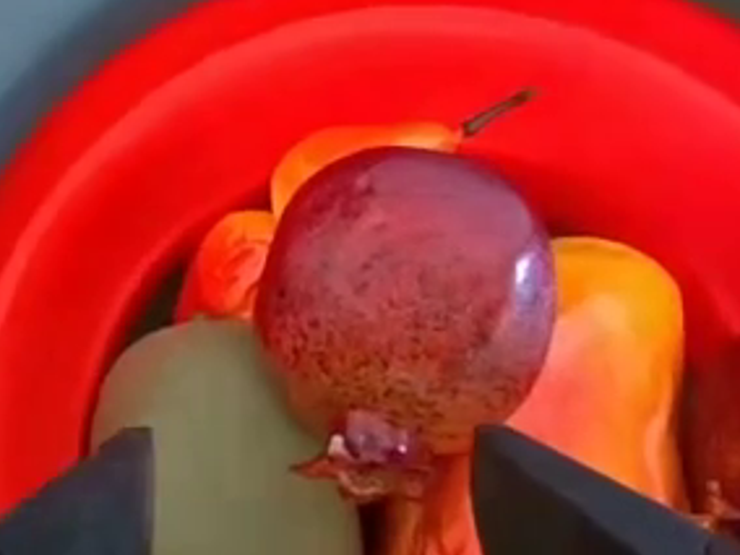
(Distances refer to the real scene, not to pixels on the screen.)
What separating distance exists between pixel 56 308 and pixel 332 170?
5.6 centimetres

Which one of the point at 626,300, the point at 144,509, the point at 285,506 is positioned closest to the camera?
the point at 144,509

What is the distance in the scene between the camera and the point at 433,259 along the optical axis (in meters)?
0.12

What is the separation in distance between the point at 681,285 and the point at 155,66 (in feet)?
0.37

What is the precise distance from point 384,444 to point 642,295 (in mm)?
67

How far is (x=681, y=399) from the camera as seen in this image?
15.9 centimetres

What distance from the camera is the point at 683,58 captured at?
16.9 cm

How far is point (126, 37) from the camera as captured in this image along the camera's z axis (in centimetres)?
13.3

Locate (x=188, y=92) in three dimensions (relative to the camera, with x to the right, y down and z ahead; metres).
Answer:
(-0.033, -0.034, 0.152)

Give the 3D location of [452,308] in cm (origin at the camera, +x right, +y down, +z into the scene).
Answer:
(1.0, 0.4, 11.5)

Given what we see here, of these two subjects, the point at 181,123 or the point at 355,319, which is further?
the point at 181,123

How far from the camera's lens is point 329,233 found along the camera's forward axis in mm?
120

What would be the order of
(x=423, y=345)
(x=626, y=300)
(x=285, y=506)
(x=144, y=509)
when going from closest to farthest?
(x=144, y=509) → (x=423, y=345) → (x=285, y=506) → (x=626, y=300)

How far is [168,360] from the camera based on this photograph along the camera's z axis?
144 mm

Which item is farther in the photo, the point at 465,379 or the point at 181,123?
the point at 181,123

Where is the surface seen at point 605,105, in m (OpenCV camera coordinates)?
(0.045, -0.033, 0.174)

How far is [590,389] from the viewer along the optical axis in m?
0.15

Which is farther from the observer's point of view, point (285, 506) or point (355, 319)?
point (285, 506)

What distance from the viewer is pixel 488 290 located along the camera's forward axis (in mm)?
116

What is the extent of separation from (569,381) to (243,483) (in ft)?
0.19

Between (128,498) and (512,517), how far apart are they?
1.64 inches

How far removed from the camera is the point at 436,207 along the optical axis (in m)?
0.12

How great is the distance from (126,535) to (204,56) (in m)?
0.09
